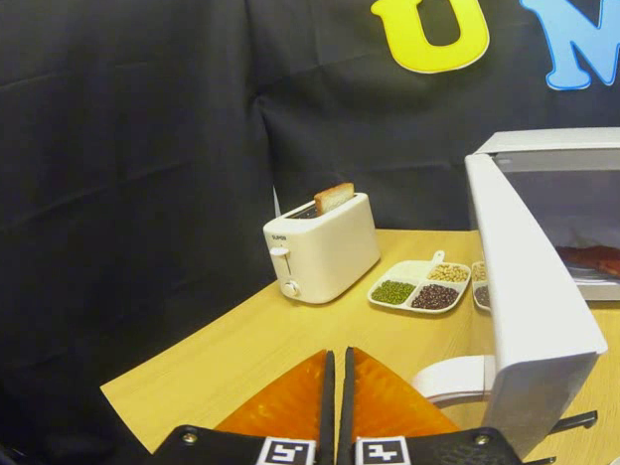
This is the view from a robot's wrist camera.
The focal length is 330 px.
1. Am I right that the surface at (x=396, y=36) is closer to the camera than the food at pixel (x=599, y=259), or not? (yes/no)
no
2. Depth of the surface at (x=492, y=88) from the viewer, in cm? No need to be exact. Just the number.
59
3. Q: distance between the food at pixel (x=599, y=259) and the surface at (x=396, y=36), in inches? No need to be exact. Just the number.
29
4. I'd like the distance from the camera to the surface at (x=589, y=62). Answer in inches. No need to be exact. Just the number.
16
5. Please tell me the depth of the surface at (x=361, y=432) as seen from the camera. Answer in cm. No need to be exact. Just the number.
8
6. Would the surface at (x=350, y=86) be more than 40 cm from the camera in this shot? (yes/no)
yes
